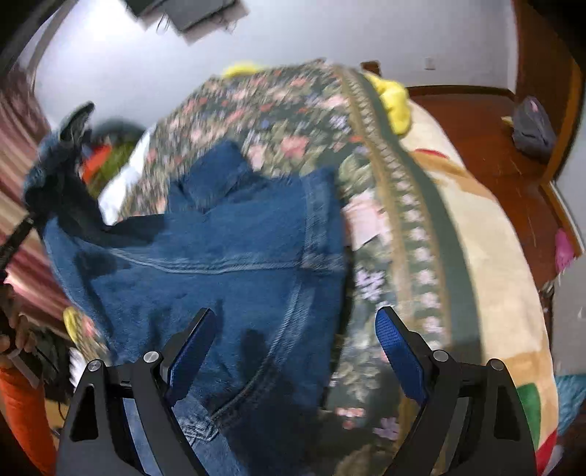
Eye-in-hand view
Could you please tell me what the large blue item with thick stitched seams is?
It is a denim garment.
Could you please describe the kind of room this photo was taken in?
It looks like a bedroom, with a bed in view and a reddish-brown floor beyond it.
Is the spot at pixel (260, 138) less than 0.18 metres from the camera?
no
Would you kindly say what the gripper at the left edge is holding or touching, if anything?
The gripper at the left appears to be holding up part of the blue denim garment.
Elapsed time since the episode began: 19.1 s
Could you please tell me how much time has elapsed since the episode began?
The elapsed time since the episode began is 19.1 s.
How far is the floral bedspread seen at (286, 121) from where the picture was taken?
0.338 metres
